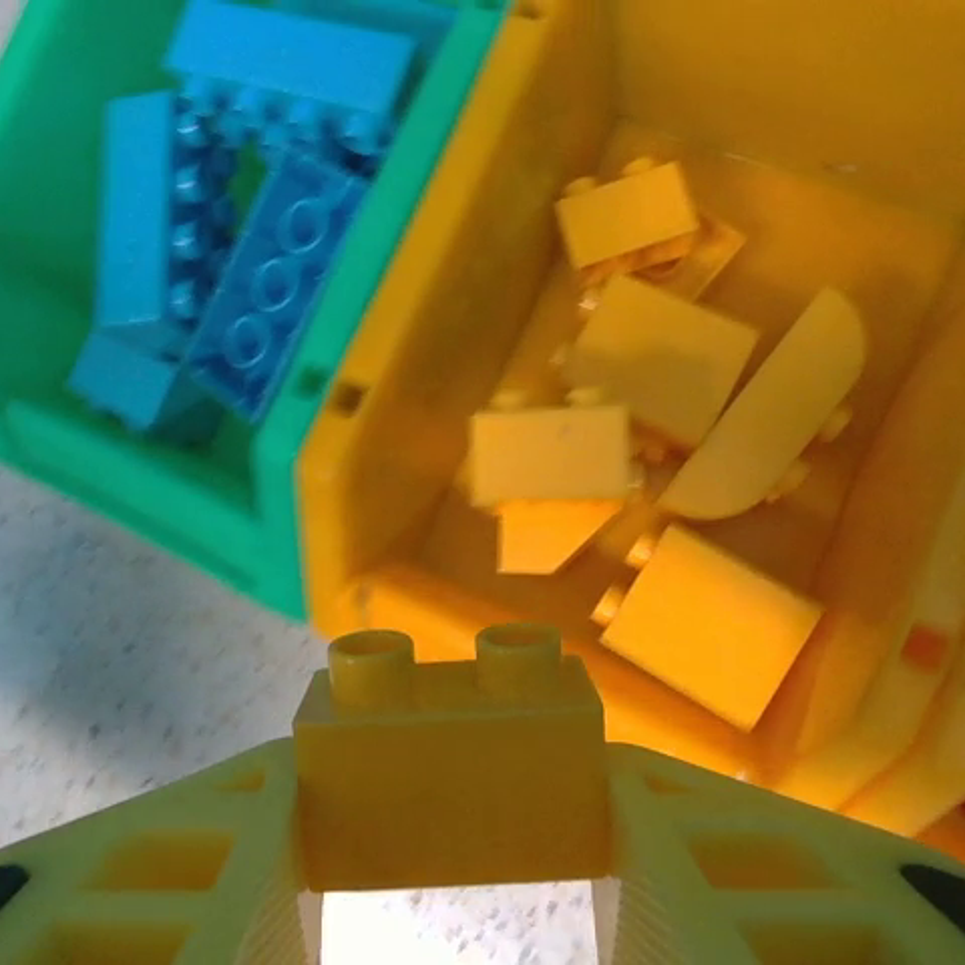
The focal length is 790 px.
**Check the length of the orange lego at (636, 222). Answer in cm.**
3.2 cm.

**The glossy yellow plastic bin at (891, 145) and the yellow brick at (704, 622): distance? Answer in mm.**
122 mm.

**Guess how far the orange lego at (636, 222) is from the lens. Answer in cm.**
19.3 cm.

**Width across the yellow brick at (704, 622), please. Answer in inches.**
1.5 in.

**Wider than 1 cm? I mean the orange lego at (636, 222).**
Yes.

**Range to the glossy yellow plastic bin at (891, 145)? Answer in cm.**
18.5 cm.

